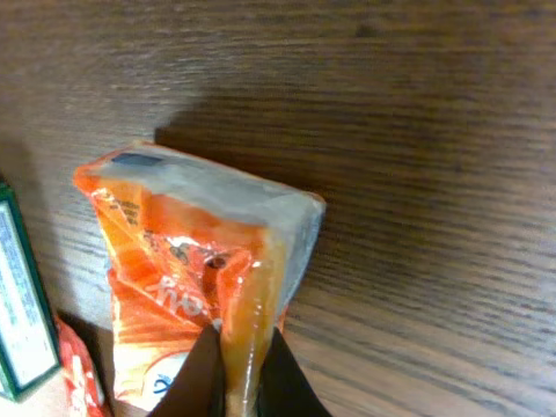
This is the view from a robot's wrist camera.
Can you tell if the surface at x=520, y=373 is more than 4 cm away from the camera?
Yes
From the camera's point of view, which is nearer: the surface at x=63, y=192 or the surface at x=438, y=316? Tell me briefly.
The surface at x=438, y=316.
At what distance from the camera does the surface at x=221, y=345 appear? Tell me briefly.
Close to 7.7 cm.
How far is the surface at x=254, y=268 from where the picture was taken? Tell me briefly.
About 7.1 cm from the camera.
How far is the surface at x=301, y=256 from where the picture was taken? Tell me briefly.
The camera is 8.3 cm from the surface at x=301, y=256.
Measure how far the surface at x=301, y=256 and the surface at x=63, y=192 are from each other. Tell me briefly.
The distance is about 8.9 cm.
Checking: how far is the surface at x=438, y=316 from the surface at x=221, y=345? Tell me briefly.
Roughly 4.7 cm in a straight line.
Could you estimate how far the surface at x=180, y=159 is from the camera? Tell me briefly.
Approximately 8.9 cm.
